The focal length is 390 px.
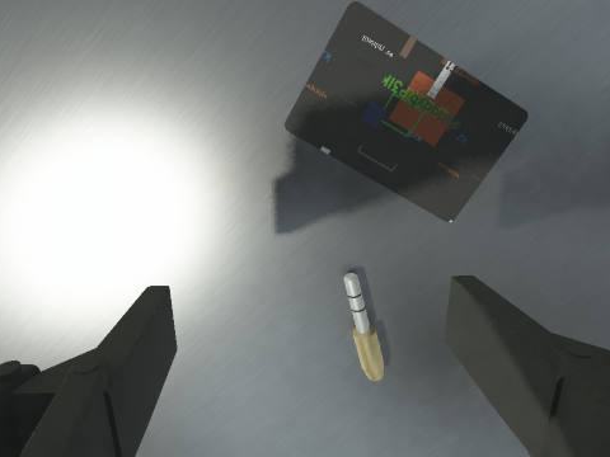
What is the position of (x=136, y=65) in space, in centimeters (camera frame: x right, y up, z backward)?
(-6.7, 6.5, -14.8)

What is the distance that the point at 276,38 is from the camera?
14.9 cm

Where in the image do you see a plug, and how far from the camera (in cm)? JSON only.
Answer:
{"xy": [364, 331], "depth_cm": 18.2}

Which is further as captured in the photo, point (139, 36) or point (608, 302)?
point (608, 302)

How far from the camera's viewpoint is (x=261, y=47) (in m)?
0.150

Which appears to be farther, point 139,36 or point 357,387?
point 357,387

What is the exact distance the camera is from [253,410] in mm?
202

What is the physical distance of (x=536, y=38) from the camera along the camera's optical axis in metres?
0.157

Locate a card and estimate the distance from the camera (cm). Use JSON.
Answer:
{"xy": [403, 114], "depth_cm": 16.1}

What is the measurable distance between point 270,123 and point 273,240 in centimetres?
5.1

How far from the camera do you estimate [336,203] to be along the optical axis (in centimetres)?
17.1

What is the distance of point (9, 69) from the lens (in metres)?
0.145

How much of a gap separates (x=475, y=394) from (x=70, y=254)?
0.212 metres

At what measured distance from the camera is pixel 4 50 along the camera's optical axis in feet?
0.467

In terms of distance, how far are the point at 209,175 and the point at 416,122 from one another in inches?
3.50

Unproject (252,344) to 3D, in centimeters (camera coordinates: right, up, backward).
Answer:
(-2.6, -5.8, -19.0)

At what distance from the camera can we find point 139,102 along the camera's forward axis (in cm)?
15.2

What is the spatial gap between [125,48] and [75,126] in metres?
0.038
